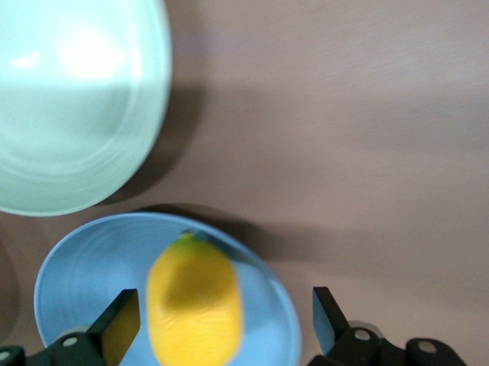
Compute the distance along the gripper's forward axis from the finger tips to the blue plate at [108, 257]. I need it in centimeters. 5.8 centimeters.
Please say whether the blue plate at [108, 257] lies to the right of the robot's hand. Nope.
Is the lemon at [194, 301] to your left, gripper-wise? Yep.
